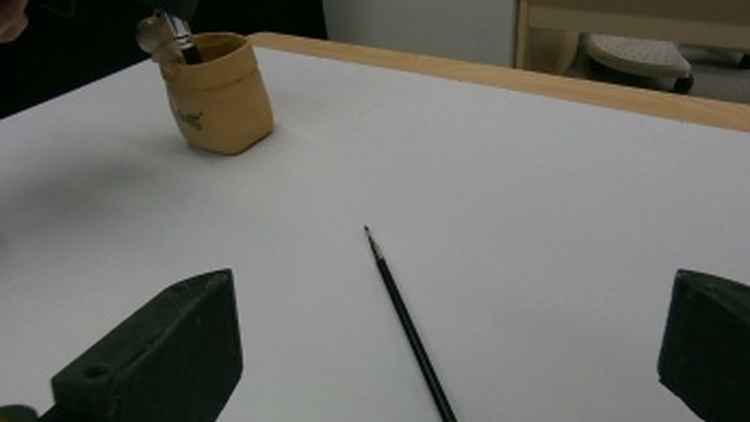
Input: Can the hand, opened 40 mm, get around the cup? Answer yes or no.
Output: No
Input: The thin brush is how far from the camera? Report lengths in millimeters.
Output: About 242 mm
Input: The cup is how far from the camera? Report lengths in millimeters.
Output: About 367 mm
